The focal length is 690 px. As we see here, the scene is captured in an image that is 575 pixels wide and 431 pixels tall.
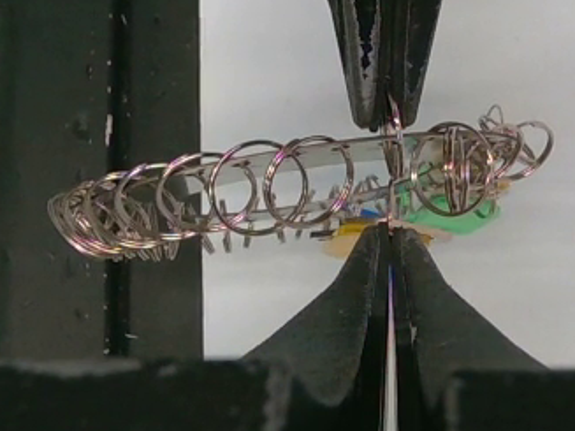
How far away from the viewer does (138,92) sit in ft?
1.163

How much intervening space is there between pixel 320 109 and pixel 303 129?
0.045ft

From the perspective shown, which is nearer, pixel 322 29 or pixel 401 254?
pixel 401 254

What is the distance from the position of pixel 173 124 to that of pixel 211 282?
0.265 ft

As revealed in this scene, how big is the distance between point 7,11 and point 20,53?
0.023 meters

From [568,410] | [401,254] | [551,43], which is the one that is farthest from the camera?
[551,43]

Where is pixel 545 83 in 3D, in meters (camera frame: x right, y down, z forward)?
(0.141, -0.072, 0.358)

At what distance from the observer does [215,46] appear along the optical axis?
35.7 centimetres

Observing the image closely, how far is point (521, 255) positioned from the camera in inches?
13.50

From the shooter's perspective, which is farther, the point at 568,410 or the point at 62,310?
the point at 62,310

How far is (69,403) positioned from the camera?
1.43 inches

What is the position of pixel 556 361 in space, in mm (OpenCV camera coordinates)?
(135, 74, 335)

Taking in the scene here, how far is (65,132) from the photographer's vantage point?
34.5 cm

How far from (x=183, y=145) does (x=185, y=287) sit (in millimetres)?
69

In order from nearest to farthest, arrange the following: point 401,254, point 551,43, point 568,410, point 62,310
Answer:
point 568,410 → point 401,254 → point 62,310 → point 551,43

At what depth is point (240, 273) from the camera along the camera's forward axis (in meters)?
0.340

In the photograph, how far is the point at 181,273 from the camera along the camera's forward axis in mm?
343

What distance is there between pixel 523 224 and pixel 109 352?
0.210 m

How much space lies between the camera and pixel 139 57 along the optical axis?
357 millimetres

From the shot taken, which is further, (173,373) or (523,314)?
(523,314)

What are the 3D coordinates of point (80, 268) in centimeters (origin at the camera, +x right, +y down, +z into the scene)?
(-9.4, 2.3, 33.8)

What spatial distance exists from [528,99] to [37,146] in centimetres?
24.9

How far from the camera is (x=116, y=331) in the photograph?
1.110 feet
